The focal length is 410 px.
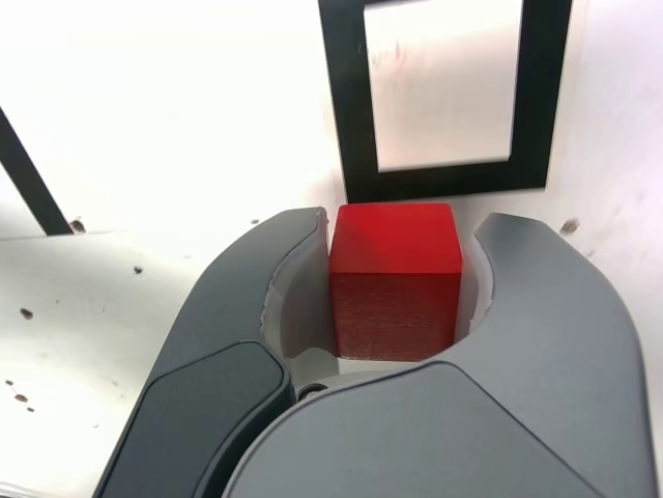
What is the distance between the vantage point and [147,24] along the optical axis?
0.176m

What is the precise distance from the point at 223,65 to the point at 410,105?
8.6 centimetres

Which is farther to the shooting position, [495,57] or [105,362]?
[105,362]

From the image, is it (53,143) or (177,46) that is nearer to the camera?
(177,46)

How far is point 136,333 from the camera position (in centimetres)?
28.8

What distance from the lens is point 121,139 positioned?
0.208 metres

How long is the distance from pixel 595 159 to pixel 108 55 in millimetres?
230

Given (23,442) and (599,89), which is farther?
(23,442)

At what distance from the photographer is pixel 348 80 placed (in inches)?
7.05

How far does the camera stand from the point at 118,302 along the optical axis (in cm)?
27.4

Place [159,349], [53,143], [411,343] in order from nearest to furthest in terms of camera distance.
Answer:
1. [411,343]
2. [53,143]
3. [159,349]

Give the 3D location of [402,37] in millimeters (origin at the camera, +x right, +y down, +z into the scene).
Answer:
(31, -88, 167)

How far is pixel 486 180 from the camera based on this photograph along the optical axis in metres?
0.196

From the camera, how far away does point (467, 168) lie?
0.637 feet

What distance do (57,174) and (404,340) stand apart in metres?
0.211

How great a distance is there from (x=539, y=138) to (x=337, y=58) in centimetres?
9.8

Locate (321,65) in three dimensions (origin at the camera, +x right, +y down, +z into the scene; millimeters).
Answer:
(-3, -81, 177)

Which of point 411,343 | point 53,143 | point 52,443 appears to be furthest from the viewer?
point 52,443

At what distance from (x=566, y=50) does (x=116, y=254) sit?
0.849ft

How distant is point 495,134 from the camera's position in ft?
0.603

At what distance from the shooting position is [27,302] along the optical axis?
0.285 m

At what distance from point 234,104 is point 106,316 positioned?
0.186 metres

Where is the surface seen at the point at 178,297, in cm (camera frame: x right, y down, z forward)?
(-9.8, 3.1, 26.4)
